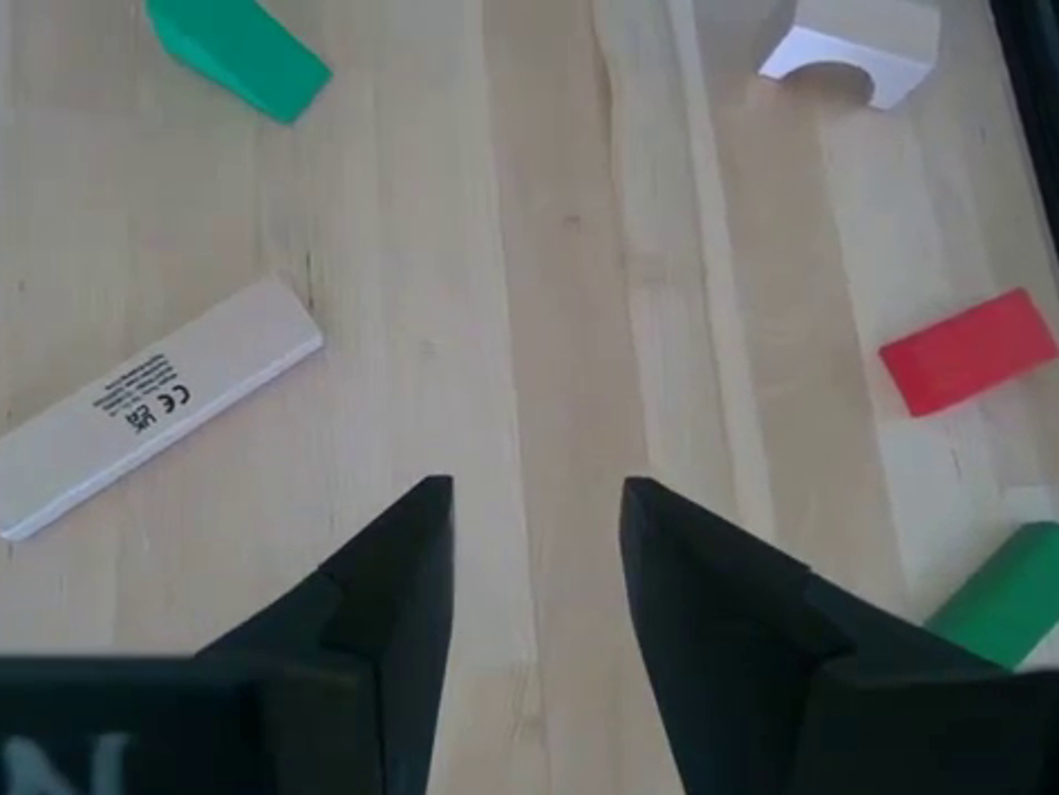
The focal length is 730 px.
Q1. Is the x-value of the plain tan wooden block @ x=92, y=437 larger than that of the red block @ x=988, y=345 in the image?
A1. no

Q2. If the image is covered over from the bottom upward, is the red block @ x=988, y=345 hidden before the green block @ x=1037, y=574?
A2. no

Q3. If the image is rotated 180 degrees, which side of the plain tan wooden block @ x=92, y=437 does the red block @ x=988, y=345 end up on: left or right?
A3. left

